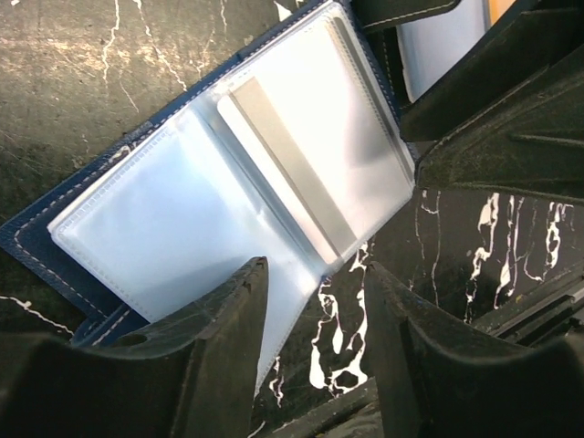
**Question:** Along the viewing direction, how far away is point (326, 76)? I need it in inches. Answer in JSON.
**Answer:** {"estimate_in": 6.2}

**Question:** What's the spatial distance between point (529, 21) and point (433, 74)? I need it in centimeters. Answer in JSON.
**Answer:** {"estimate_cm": 5.9}

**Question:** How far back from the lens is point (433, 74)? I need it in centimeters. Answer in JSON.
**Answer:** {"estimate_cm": 19.7}

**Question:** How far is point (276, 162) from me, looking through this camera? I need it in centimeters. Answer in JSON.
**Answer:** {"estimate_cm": 15.6}

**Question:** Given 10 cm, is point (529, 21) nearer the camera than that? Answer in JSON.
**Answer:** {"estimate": false}

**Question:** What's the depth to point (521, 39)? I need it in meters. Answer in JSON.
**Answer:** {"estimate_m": 0.145}

